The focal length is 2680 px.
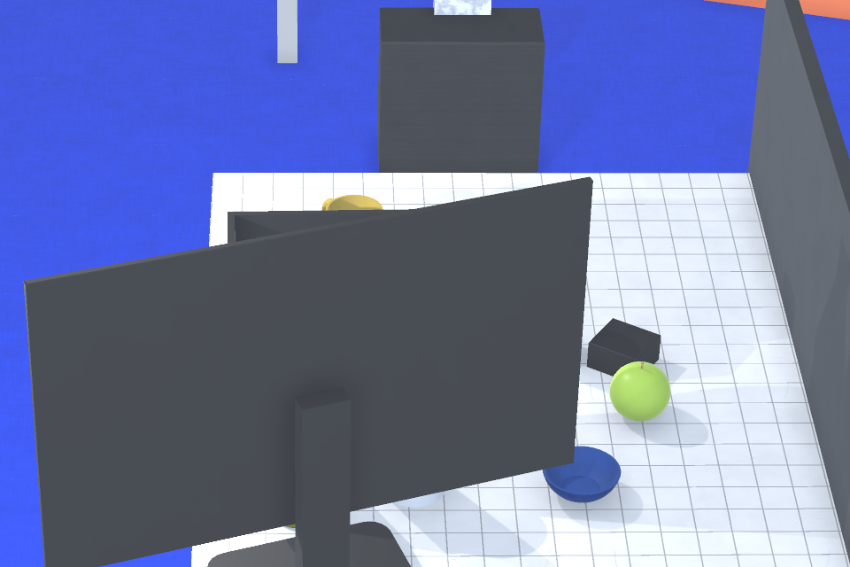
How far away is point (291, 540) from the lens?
10.101 feet

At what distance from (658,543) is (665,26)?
2.999 metres

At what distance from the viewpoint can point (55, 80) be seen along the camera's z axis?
5700 mm

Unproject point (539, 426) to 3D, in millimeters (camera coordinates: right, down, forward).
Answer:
(129, 160, 3009)

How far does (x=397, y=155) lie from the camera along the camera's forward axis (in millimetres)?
5382

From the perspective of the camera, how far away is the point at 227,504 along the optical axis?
290.6 cm

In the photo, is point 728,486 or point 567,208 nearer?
point 567,208

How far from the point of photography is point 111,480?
111.42 inches

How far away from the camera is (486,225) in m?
2.826

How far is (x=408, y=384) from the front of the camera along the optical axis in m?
2.906

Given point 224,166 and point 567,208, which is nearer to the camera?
point 567,208

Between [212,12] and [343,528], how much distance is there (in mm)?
3161

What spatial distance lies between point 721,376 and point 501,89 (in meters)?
2.000

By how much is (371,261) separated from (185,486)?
0.322 metres

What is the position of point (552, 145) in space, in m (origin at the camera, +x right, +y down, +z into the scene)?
(0.262, -0.284, 5.526)

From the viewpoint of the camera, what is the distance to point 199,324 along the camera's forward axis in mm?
2761

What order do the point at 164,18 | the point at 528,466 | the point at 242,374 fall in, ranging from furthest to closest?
the point at 164,18, the point at 528,466, the point at 242,374
